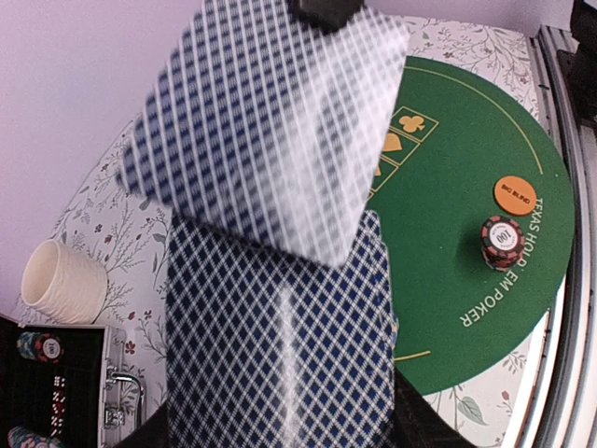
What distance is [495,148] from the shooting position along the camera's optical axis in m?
0.314

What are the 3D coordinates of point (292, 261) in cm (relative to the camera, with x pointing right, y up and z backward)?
(-0.1, -1.1, -8.3)

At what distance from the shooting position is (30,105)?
1.236ft

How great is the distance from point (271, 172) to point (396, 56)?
0.054m

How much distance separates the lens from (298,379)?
0.225ft

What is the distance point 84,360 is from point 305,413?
36.3cm

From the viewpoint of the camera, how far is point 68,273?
30.2 centimetres

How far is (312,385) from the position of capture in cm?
6.8

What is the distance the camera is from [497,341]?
0.219 m

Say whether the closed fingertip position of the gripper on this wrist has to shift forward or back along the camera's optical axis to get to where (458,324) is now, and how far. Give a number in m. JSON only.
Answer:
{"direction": "forward", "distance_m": 0.144}

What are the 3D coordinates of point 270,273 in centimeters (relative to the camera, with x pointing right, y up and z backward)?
(-0.6, -1.4, -8.0)

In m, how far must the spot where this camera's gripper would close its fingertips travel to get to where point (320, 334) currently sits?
0.031

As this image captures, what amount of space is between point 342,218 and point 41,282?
438 mm

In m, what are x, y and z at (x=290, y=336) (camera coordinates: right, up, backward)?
(-0.001, -0.028, -0.073)

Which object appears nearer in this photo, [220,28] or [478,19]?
[220,28]

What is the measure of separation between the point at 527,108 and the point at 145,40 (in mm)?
695

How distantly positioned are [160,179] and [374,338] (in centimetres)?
6.6

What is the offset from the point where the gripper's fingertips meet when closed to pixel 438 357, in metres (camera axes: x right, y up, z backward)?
(0.118, -0.063, -0.135)

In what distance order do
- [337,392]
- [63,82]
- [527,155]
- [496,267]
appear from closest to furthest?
1. [337,392]
2. [496,267]
3. [527,155]
4. [63,82]

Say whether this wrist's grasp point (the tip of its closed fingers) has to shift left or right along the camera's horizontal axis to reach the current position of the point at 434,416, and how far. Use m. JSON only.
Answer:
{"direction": "right", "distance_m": 0.033}

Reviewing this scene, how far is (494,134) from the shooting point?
324 mm

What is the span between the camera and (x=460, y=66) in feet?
1.328

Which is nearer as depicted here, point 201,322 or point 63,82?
point 201,322

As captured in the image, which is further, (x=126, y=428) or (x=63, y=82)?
(x=63, y=82)

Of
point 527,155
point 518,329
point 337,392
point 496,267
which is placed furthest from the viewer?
point 527,155

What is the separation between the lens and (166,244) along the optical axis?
372 millimetres

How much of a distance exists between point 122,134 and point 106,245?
0.262 meters
